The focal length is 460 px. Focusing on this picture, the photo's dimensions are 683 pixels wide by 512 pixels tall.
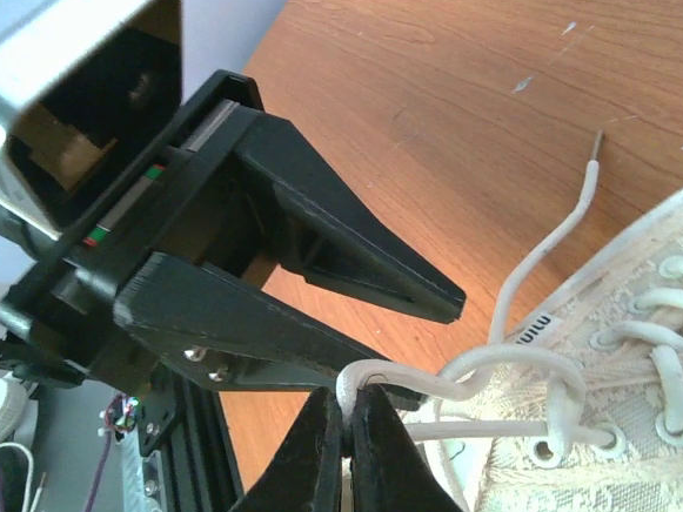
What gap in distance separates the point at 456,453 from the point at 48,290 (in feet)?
0.477

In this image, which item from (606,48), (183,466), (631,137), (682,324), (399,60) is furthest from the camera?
(183,466)

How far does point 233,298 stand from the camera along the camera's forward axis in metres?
0.116

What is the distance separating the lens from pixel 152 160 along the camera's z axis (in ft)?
0.441

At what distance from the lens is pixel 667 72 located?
8.31 inches

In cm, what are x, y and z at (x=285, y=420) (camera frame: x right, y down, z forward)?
(-3.9, 11.3, 31.8)

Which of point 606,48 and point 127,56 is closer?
point 127,56

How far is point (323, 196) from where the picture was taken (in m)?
0.132

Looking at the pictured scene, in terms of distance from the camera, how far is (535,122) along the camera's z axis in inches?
9.99

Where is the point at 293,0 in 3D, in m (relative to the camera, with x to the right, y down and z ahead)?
(-0.060, -0.319, 0.563)

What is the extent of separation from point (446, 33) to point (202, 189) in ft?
0.910

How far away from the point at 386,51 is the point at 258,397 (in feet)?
0.978

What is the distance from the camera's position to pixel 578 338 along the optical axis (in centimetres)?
14.7

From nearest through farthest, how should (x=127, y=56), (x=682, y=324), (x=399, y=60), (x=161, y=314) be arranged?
(x=127, y=56) < (x=161, y=314) < (x=682, y=324) < (x=399, y=60)

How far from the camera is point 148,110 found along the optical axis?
0.356ft

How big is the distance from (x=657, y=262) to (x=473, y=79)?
195 mm

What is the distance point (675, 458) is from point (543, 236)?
0.409 ft

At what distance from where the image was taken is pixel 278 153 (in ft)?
0.442

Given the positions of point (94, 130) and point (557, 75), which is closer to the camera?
point (94, 130)

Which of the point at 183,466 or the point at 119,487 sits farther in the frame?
the point at 119,487

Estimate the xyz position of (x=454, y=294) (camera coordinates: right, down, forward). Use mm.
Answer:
(32, 11, 130)

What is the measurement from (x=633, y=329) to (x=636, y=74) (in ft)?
0.497

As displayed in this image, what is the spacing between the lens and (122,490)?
45.0 cm
